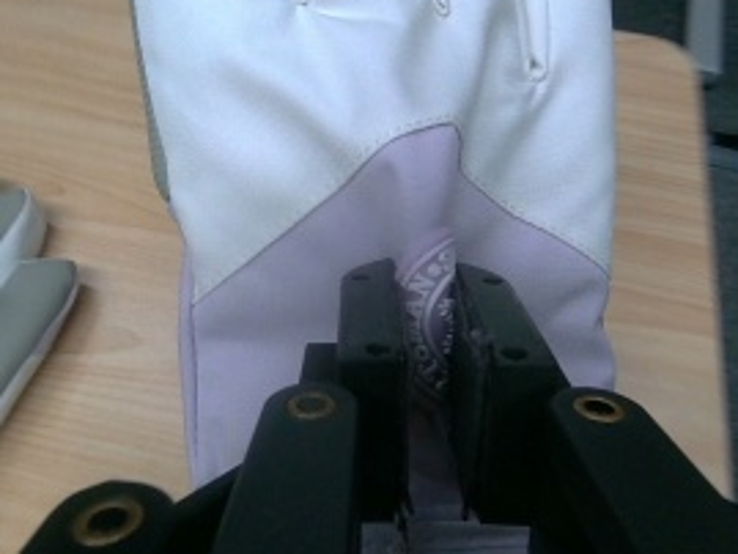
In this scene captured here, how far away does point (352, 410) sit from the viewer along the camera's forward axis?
0.223ft

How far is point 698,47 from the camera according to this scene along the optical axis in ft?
4.124

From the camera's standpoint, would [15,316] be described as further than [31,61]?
No

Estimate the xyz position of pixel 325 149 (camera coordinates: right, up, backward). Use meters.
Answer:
(-0.007, 0.020, -0.096)

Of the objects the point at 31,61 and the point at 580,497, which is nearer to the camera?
the point at 580,497

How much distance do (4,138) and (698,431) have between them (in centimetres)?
33.5

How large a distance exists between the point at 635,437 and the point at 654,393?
184 millimetres

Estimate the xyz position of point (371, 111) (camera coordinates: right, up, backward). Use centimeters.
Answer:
(0.0, 2.6, -9.5)

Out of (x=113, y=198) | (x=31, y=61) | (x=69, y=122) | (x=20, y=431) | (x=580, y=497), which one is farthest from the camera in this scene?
(x=31, y=61)

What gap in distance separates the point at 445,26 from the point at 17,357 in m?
0.187

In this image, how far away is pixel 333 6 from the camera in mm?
103

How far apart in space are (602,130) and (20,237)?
218 mm

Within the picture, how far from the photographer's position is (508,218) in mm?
117

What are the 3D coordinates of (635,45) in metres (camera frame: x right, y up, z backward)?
(0.151, 0.132, -0.341)

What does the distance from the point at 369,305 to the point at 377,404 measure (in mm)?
17

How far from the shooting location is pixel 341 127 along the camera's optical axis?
9.5cm

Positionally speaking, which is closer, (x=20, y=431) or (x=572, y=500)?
(x=572, y=500)

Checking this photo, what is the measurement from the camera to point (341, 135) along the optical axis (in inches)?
3.72

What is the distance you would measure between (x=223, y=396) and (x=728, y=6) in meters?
1.675

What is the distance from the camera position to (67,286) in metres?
0.227

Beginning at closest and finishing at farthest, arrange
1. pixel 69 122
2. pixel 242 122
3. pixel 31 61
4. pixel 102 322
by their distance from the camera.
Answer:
pixel 242 122, pixel 102 322, pixel 69 122, pixel 31 61

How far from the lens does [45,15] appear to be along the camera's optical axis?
34.6cm

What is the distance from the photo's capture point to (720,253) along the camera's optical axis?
40.14 inches
